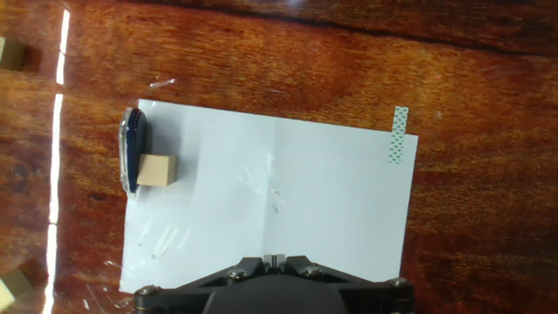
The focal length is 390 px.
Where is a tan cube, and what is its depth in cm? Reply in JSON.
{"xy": [16, 286], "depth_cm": 42.0}
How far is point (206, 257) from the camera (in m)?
0.43
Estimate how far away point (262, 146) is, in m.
0.42
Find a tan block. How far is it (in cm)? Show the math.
Pixel: (158, 166)
Edges: (139, 169), (176, 171)
Apparent span = √((176 - 139)² + (171 - 169)²) = 37 px
Physical span ≈ 3.7 cm
Depth = focal length · physical span / apparent span = 390 · 3.7 / 37 = 39.0 cm
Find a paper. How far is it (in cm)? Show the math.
Pixel: (289, 187)
Edges: (137, 196), (403, 228)
Apparent span = √((403 - 137)² + (228 - 196)²) = 268 px
Physical span ≈ 28.9 cm
Depth = focal length · physical span / apparent span = 390 · 28.9 / 268 = 42.1 cm
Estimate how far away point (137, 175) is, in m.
0.40
